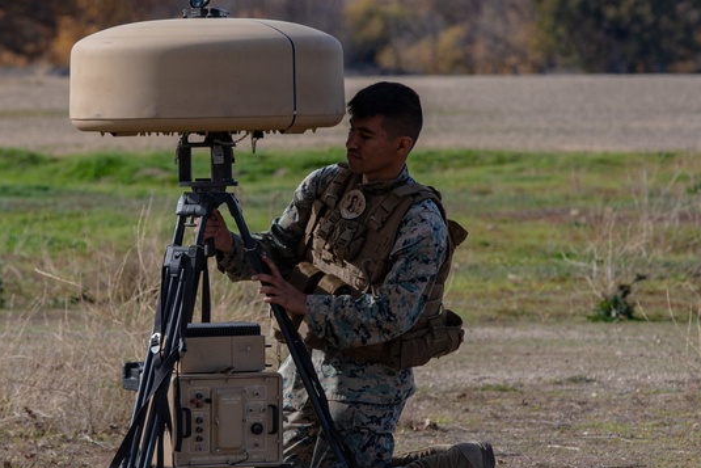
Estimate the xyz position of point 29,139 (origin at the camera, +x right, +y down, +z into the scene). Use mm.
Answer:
(-4987, -1466, 53866)

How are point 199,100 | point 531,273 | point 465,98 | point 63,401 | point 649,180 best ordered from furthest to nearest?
1. point 465,98
2. point 649,180
3. point 531,273
4. point 63,401
5. point 199,100

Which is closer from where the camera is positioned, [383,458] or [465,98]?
[383,458]

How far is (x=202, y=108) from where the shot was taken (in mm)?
10854

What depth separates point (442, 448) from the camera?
495 inches

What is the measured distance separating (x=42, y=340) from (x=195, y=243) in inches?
336

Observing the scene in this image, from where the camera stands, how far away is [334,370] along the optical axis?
39.8ft

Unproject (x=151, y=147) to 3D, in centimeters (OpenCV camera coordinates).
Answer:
(-290, -126, 5047)

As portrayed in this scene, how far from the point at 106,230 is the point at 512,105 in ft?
117

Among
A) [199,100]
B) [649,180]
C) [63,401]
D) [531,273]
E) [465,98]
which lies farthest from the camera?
[465,98]

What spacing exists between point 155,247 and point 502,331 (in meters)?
3.62

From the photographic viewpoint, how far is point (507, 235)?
3370cm

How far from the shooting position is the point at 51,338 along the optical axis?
18.8m

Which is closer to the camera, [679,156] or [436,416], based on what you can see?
[436,416]

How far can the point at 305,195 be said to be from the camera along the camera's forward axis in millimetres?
12177

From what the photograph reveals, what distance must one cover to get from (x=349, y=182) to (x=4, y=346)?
7.64 m

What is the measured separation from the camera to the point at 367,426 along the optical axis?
475 inches

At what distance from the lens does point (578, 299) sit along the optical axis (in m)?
26.8

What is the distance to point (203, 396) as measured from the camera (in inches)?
456

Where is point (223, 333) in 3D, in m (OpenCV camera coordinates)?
(-0.43, 0.34, 11.71)

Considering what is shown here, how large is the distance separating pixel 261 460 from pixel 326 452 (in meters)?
0.49

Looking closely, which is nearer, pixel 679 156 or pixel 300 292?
pixel 300 292

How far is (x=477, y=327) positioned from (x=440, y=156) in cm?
2276
